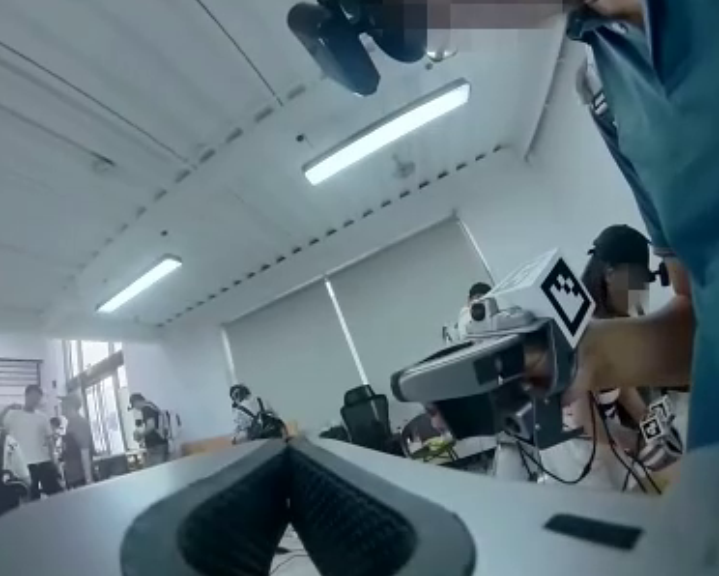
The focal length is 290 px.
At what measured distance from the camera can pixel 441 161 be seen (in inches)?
117.68

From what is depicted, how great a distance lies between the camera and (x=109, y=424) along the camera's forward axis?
388.7 cm

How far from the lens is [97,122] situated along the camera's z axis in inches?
40.34

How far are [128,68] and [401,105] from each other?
1814 mm

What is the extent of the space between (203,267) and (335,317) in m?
1.72

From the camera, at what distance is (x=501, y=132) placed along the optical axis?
2884mm

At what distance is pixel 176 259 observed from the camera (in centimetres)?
201.2

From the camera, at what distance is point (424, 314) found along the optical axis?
341.9cm

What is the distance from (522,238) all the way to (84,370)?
766.9 cm

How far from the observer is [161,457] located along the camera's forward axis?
118.36 inches

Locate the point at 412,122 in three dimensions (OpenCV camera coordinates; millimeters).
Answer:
(372, -1025, 1728)

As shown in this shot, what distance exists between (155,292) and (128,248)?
43.89 inches

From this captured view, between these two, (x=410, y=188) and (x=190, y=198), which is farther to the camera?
(x=410, y=188)

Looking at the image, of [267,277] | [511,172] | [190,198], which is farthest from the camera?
[267,277]

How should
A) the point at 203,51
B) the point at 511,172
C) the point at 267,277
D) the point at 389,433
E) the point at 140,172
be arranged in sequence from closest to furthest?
the point at 203,51 < the point at 140,172 < the point at 389,433 < the point at 511,172 < the point at 267,277

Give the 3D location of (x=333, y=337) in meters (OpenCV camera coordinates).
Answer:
(-0.313, 0.619, 3.607)

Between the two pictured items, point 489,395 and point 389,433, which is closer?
point 489,395

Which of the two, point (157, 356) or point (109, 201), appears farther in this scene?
point (157, 356)

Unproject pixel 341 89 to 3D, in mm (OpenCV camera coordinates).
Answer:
(-58, -1281, 1687)

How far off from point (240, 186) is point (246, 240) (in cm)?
85.7

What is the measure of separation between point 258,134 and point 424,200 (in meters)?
2.19

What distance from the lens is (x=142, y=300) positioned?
9.777 ft

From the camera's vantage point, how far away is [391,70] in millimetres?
1691
